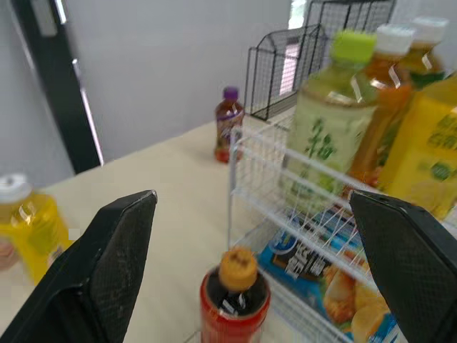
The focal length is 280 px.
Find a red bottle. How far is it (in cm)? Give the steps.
Location: (229, 111)
Edge pixels: (216, 124), (241, 124)
Size in the image = 241 − 216 = 25 px
Actual size ≈ 4.9 cm
Depth = focal length × actual size / size in the image = 280 × 4.9 / 25 = 54.9 cm
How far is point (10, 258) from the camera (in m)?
0.37
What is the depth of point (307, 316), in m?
0.32
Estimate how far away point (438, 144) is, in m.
0.21
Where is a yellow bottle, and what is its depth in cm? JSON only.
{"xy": [32, 224], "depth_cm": 29.4}
